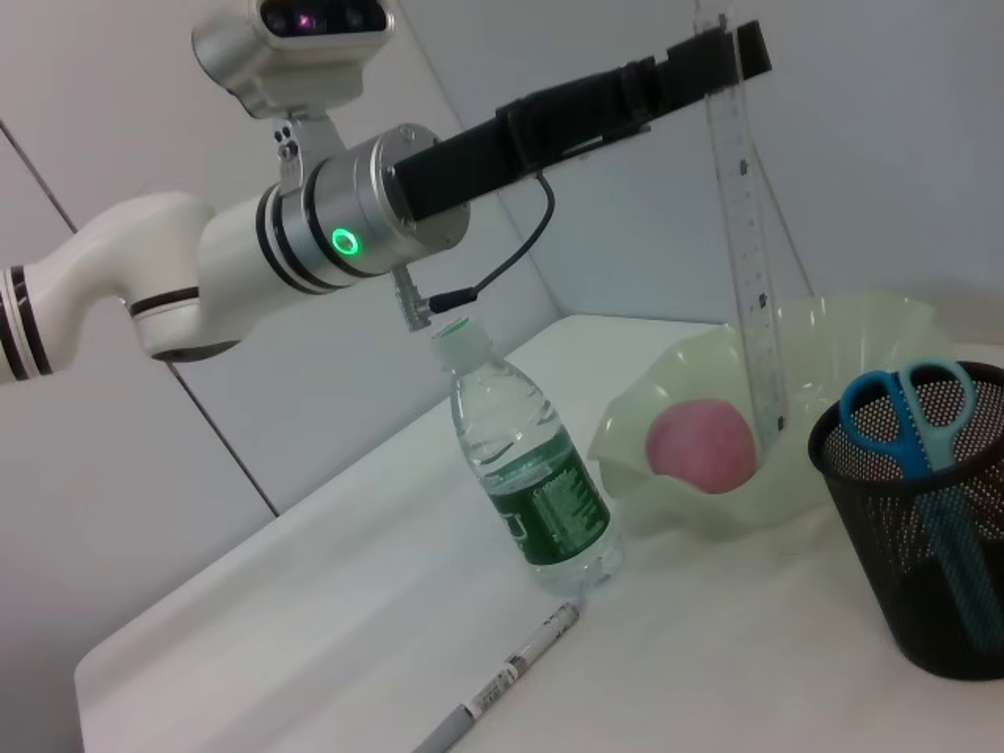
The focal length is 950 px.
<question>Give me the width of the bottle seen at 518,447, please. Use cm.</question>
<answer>5.7 cm</answer>
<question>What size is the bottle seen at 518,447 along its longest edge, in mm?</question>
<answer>176 mm</answer>
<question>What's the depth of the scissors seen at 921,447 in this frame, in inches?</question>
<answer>15.6 in</answer>
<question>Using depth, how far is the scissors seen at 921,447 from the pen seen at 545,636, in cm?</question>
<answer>23.8 cm</answer>
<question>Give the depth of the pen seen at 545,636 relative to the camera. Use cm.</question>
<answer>53.7 cm</answer>
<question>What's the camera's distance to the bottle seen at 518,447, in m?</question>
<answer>0.532 m</answer>
